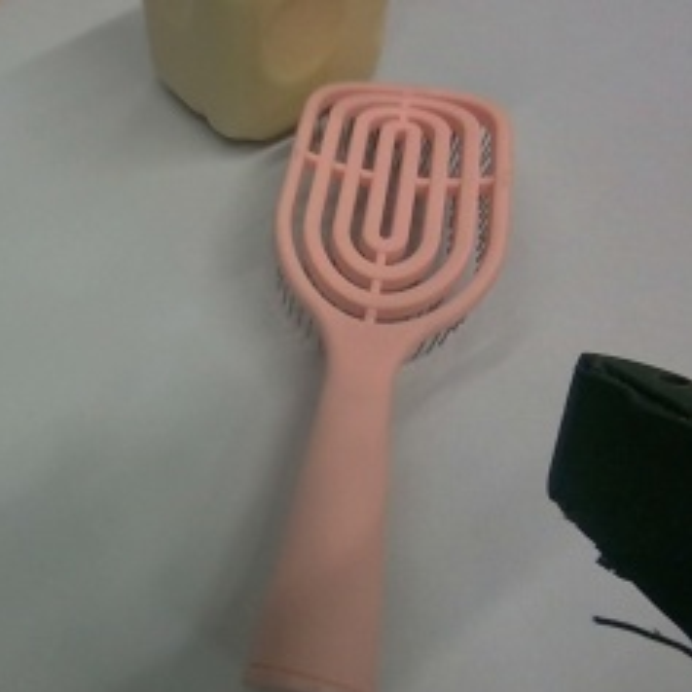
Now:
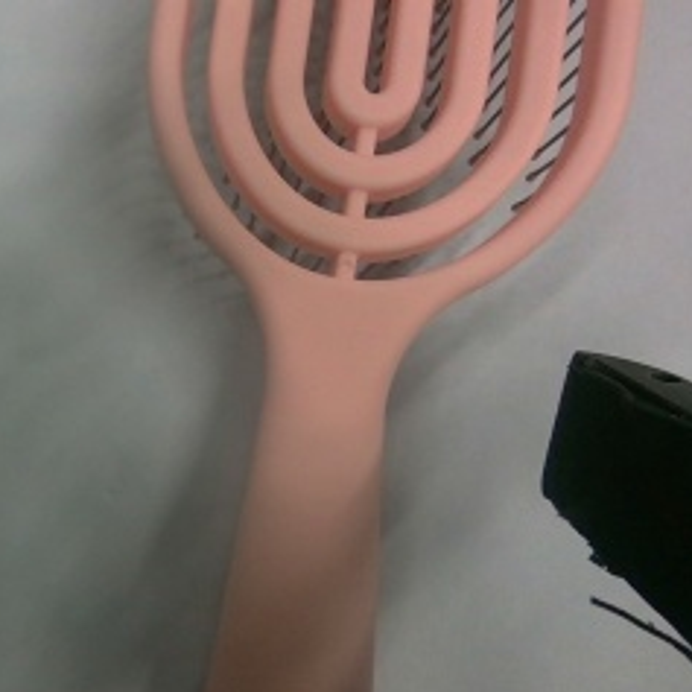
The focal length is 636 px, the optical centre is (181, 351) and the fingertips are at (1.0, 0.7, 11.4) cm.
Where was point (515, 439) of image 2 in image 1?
[488, 451]
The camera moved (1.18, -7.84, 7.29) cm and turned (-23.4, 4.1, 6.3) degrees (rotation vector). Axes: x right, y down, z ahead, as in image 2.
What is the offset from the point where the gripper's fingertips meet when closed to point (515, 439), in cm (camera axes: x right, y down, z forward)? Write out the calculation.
Match in image 1: (488, 451)
Lens distortion: small
Without the rotation = (488, 451) rotated by (23.4, -4.1, -6.3) degrees = (436, 156)
Shift in y = 156 - 439 = -283 px
Pixels from centre = 156 - 351 = -195 px
Depth = (focal length * move down - pixels from centre * move ahead) / shift = (636 * (-7.84) - (-195) * 7.29) / (-283) = (-4986.24 - (-1421.55)) / (-283) = -3564.69 / (-283) = 12.6 cm
Right of the camera = (x - centre x) * depth / focal length = (515 - 181) * 12.6 / 636 = 6.6 cm
Down from the camera = (y - centre y) * depth / focal length = (439 - 351) * 12.6 / 636 = 1.7 cm
Offset = (right, down, depth) - fingertips = (6.6, 1.7, 12.6) - (1.0, 0.7, 11.4) = (5.6, 1.0, 1.2) cm
If I closed now, would that point be between the fingertips? no
